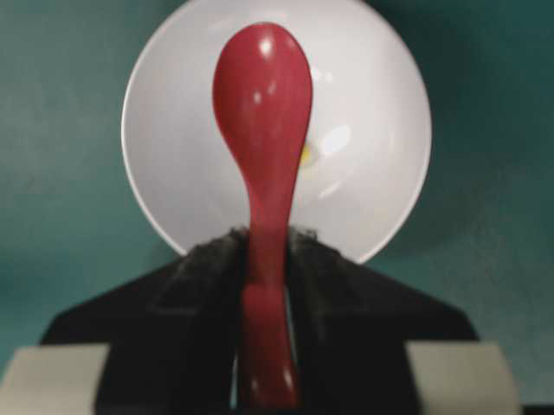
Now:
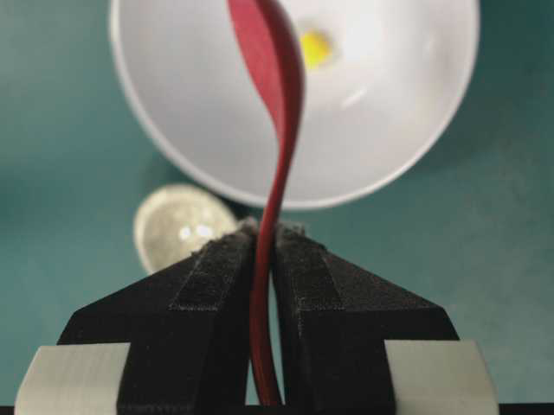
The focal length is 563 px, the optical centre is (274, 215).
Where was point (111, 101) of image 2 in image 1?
[117, 195]
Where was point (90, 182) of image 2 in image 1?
[97, 268]
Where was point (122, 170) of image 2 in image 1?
[126, 257]
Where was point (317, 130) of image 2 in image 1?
[301, 217]
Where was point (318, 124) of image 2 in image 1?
[302, 213]
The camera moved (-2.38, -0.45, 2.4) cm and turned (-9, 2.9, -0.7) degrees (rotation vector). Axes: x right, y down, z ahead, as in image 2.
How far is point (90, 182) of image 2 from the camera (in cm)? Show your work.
Match in image 1: (97, 268)
Lens distortion: small
Without the rotation = (97, 268) rotated by (9, -2.9, 0.7) degrees = (65, 177)
Shift in x = 65 − 90 = -25 px
Pixels from centre = 65 − 274 = -209 px
Depth = (focal length × move right − pixels from centre × move ahead) ÷ shift = (563 × (-2.38) − (-209) × 2.4) ÷ (-25) = (-1339.94 − (-501.6)) ÷ (-25) = -838.34 ÷ (-25) = 33.5 cm
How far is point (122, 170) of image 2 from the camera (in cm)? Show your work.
Match in image 1: (126, 257)
Lens distortion: small
Without the rotation = (126, 257) rotated by (9, -2.9, 0.7) degrees = (95, 166)
Shift in x = 95 − 122 = -27 px
Pixels from centre = 95 − 274 = -179 px
Depth = (focal length × move right − pixels from centre × move ahead) ÷ shift = (563 × (-2.38) − (-179) × 2.4) ÷ (-27) = (-1339.94 − (-429.6)) ÷ (-27) = -910.34 ÷ (-27) = 33.7 cm
